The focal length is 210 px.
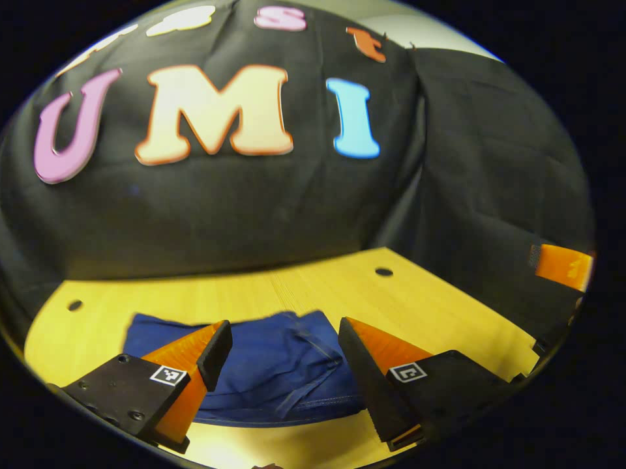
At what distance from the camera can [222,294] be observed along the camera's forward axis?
440 mm

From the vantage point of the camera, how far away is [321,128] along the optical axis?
466 mm

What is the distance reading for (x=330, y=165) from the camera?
0.515m

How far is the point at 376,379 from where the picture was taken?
68 mm

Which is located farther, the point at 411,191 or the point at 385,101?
the point at 411,191

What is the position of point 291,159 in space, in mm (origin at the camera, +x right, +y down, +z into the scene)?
(-45, -201, 460)

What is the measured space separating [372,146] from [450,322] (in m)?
0.568

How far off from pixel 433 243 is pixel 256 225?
2.190 feet

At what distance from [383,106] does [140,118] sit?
67.1cm

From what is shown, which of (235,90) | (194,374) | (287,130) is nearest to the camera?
(194,374)

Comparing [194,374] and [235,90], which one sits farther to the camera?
[235,90]

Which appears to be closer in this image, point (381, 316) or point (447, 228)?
point (381, 316)

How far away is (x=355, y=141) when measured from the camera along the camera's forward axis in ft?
1.715

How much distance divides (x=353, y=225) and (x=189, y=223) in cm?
46.0

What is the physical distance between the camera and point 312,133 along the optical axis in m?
0.461

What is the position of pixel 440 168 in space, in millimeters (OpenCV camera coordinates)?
(485, -277, 641)

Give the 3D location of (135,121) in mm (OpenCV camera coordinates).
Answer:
(-343, -269, 242)

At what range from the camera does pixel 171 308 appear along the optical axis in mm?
364

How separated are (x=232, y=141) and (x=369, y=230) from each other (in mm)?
517

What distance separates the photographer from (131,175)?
284 millimetres

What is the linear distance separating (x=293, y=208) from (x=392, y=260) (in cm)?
38.6

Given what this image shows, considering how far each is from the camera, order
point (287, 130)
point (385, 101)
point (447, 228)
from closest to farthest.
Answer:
point (287, 130) → point (385, 101) → point (447, 228)

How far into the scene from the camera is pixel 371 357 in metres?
0.085
